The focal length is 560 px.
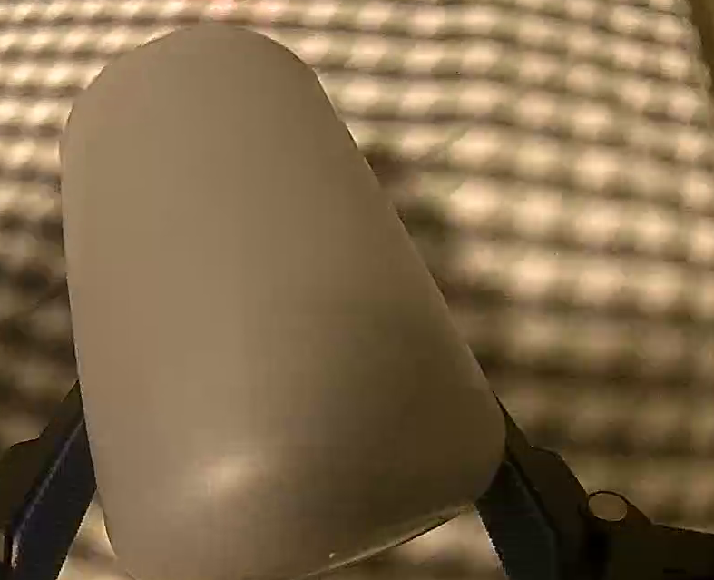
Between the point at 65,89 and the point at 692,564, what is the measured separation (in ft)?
0.769

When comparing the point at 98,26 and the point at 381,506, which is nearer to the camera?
the point at 381,506

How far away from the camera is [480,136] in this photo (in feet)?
0.562

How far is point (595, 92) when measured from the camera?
0.177 meters

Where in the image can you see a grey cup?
(250,305)

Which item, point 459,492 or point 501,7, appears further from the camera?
point 501,7

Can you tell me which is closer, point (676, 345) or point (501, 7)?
point (676, 345)

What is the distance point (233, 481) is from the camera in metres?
0.063

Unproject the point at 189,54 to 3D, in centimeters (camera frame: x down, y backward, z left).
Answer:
(-4.5, -9.6, 3.1)

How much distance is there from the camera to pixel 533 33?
0.185m

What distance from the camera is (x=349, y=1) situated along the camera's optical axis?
0.193m

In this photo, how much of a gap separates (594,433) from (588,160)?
0.279ft

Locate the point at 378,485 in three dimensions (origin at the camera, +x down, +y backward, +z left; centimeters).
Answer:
(2.4, -6.7, -0.3)

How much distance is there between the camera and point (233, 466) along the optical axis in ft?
0.206

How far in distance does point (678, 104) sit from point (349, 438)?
183 mm

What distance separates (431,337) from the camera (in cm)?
7.9

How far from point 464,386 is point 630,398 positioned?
94 millimetres

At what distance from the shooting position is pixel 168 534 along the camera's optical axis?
6.5 centimetres
